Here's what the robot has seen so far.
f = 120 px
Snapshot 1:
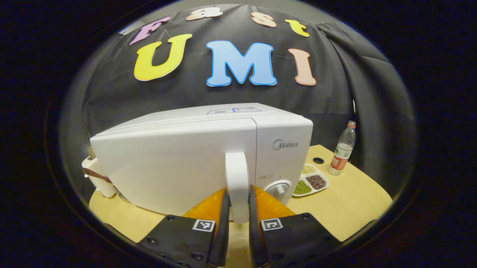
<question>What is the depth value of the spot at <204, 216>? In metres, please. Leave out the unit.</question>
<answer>0.076</answer>
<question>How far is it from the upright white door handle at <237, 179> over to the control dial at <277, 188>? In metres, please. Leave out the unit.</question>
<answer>0.084</answer>
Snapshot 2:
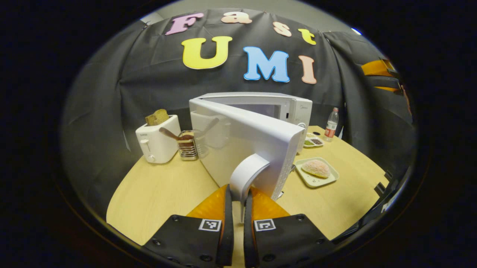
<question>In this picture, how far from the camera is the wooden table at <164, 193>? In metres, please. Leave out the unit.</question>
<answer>0.276</answer>
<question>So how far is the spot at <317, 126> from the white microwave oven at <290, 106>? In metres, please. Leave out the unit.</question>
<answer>0.632</answer>
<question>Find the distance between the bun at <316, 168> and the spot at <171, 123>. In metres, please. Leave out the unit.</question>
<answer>0.606</answer>
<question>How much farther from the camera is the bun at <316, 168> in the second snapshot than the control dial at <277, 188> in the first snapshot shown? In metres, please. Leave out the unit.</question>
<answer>0.184</answer>
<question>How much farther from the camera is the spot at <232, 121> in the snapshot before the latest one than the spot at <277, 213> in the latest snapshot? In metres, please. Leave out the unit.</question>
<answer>0.057</answer>
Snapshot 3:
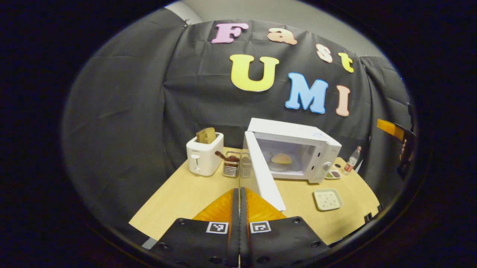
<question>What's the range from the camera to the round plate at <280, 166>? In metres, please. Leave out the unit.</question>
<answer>0.605</answer>
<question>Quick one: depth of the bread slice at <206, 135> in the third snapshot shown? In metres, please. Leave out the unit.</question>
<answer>0.542</answer>
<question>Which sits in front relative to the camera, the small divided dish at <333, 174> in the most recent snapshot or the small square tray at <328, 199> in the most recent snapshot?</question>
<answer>small square tray</answer>
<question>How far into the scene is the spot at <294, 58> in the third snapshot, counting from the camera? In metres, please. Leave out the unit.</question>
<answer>0.642</answer>
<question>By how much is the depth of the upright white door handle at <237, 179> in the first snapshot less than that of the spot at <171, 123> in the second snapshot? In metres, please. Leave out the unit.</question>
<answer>0.344</answer>
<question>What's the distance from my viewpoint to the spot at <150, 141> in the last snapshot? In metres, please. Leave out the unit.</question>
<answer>0.661</answer>
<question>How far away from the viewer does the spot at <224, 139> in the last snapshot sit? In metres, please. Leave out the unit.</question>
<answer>0.863</answer>
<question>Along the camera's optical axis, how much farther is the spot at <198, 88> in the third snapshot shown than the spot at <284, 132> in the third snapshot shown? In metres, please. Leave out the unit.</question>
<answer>0.268</answer>
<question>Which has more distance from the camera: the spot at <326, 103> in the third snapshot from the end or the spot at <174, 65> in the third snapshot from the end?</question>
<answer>spot at <326, 103> in the third snapshot from the end</answer>
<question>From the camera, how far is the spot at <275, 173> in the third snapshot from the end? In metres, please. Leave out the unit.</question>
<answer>0.151</answer>
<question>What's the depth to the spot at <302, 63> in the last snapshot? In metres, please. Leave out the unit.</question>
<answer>0.651</answer>
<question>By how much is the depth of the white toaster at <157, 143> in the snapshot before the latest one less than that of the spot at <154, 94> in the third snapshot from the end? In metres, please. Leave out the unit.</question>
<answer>0.069</answer>
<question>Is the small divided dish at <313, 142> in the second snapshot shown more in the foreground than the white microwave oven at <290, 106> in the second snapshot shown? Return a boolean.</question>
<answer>False</answer>
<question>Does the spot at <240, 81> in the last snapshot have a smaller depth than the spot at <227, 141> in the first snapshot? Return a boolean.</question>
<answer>False</answer>
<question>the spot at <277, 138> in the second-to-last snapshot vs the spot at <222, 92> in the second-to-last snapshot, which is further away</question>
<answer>spot at <222, 92> in the second-to-last snapshot</answer>
